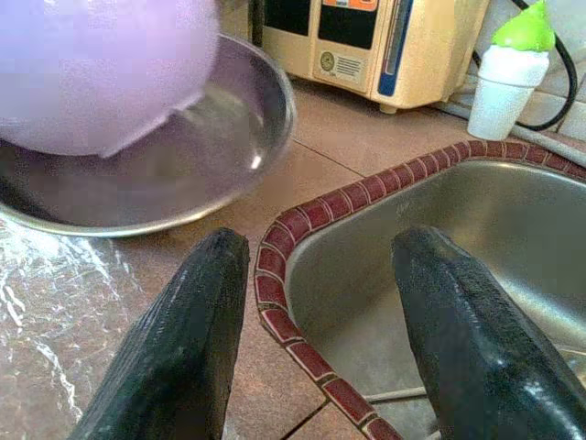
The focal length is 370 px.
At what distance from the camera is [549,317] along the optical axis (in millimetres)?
356

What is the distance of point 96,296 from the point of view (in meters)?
0.156

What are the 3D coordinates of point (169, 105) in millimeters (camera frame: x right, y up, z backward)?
(-58, 51, -174)

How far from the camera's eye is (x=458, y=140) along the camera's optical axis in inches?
14.13

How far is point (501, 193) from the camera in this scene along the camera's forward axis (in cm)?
35.5

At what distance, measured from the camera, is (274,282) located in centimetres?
17.7

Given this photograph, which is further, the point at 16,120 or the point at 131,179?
the point at 131,179

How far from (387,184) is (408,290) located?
0.649ft

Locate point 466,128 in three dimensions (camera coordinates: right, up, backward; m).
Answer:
(0.183, 0.090, -0.386)

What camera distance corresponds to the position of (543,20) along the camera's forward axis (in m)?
0.312

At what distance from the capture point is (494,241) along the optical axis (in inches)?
14.72

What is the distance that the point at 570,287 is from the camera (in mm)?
350

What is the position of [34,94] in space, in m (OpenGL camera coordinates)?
(-0.098, 0.045, -0.139)

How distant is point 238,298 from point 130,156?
14.7 centimetres

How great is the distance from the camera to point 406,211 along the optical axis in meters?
0.304

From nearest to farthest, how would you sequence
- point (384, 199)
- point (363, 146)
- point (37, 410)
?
1. point (37, 410)
2. point (384, 199)
3. point (363, 146)

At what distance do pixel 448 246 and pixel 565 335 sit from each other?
357 millimetres

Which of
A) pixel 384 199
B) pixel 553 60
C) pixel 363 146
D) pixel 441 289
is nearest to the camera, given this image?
pixel 441 289

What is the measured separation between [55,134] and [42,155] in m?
0.037

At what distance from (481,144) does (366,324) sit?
0.207 metres

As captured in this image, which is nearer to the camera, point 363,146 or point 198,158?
point 198,158

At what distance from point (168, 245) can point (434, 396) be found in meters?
0.147

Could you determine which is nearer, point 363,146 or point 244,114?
point 244,114
